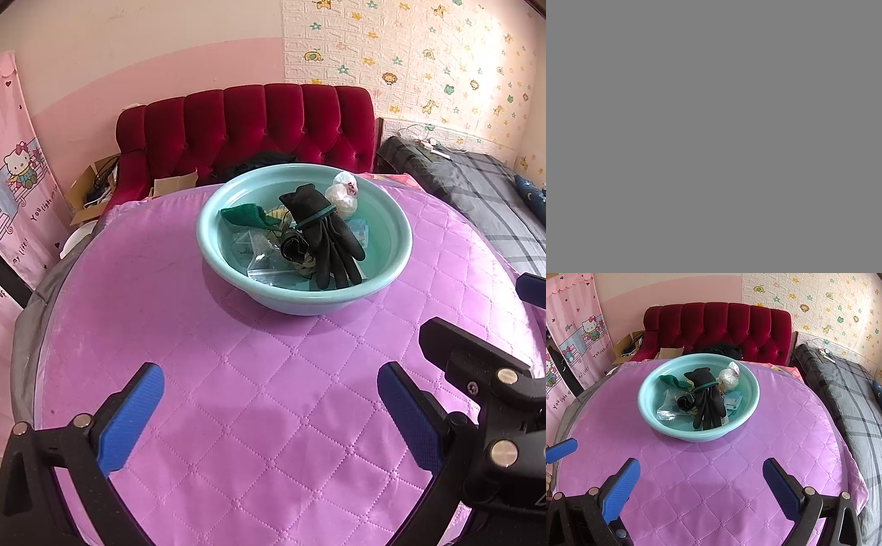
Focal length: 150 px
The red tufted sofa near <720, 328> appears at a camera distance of forty-two inches.
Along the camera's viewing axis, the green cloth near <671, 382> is fourteen inches out.
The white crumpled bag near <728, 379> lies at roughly fourteen inches from the camera.
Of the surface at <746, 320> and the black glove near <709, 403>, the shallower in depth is the black glove near <709, 403>.
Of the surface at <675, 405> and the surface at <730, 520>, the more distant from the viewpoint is the surface at <675, 405>.
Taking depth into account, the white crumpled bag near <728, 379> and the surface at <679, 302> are forty-six inches apart.
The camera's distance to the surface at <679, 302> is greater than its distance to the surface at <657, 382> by twenty-seven inches.
